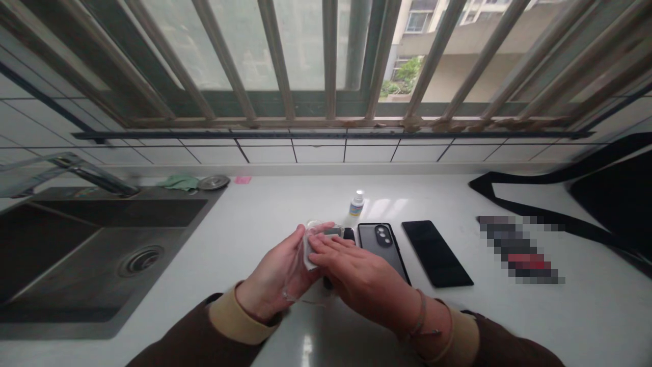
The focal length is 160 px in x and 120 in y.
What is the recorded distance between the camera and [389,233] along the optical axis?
36.8 cm

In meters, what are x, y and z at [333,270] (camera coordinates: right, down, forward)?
(0.004, 0.141, 0.199)

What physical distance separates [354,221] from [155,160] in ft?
2.062

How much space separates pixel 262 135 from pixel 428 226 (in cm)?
50.9

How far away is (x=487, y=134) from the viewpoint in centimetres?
43.6

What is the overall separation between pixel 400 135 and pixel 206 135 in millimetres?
514

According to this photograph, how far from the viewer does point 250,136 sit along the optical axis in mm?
431

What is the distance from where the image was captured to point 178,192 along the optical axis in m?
0.503

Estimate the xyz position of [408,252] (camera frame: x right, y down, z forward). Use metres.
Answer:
(0.160, 0.185, 0.334)

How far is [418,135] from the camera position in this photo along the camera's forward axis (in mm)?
436

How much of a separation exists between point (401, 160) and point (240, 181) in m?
0.519

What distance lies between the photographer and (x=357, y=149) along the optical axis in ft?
1.594

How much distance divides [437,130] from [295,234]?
47.6 cm

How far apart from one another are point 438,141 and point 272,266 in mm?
540

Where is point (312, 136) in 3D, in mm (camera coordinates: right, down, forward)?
(-49, -172, 437)

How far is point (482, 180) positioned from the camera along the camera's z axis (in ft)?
1.696

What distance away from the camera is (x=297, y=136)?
1.434ft

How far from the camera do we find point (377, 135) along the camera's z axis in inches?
17.19
